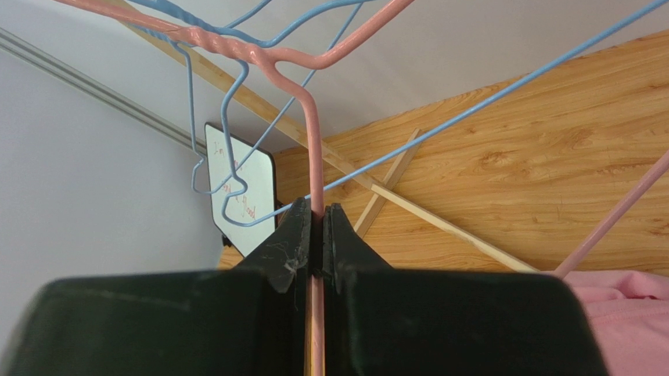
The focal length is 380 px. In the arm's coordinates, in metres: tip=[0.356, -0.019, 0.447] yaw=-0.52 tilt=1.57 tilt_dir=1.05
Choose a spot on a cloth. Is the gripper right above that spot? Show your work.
Cloth: at (640, 305)
Going straight down, the gripper lands at: (587, 372)
Error right in the image ≈ 0.074 m
Error up in the image ≈ 0.044 m
Image right, in the arm's axes = (cos(yaw), sin(yaw)) = (cos(-0.52), sin(-0.52)) = (0.868, -0.497)
Image up, in the arm's axes = (-sin(yaw), cos(yaw)) = (0.497, 0.868)
Move = error right × image right + error up × image up = 0.074 × (0.868, -0.497) + 0.044 × (0.497, 0.868) = (0.086, 0.001) m
Goal = tip + move = (0.356, -0.019) + (0.086, 0.001) = (0.442, -0.018) m
Distance to move = √(0.086² + 0.001²) = 0.086 m
Lined up (within 0.02 m)? 0.086 ≥ 0.02, so no
